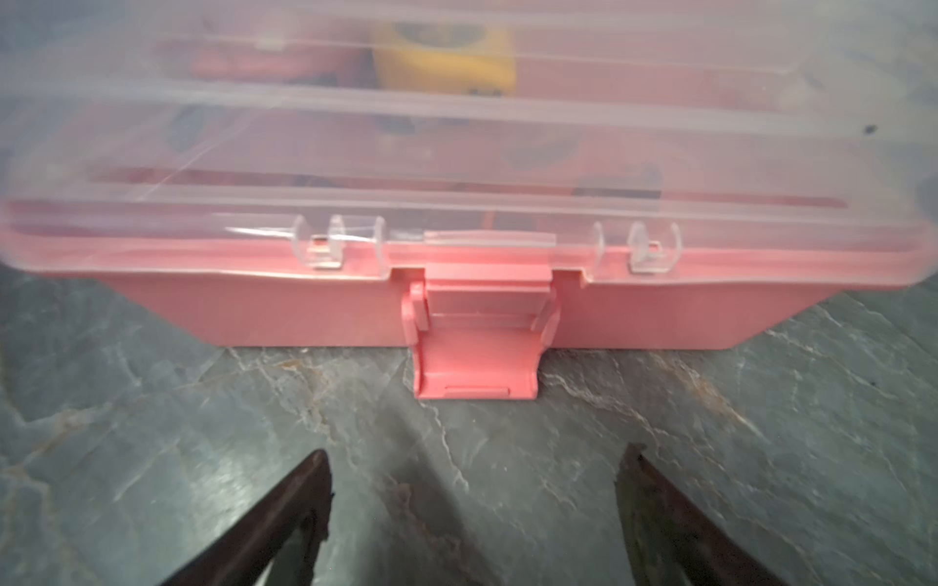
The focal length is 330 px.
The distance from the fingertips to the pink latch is 0.04 meters.
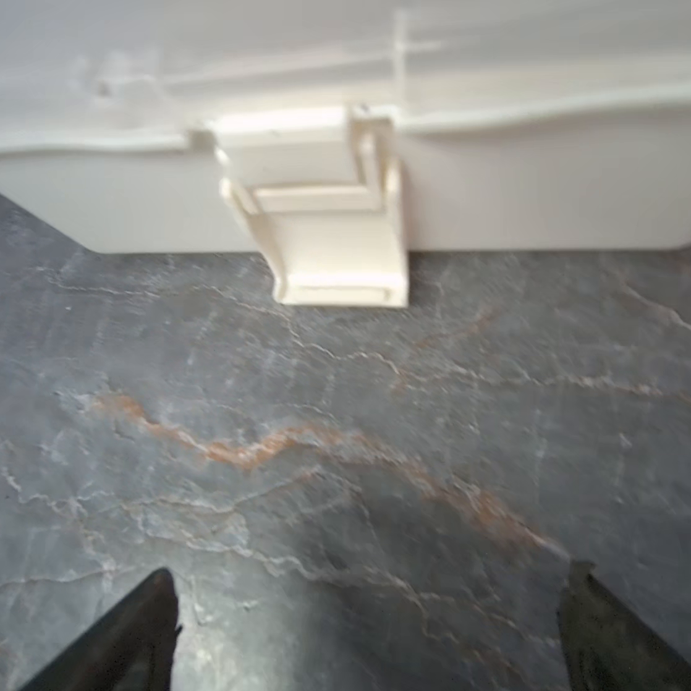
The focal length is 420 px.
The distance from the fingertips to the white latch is 0.09 meters.
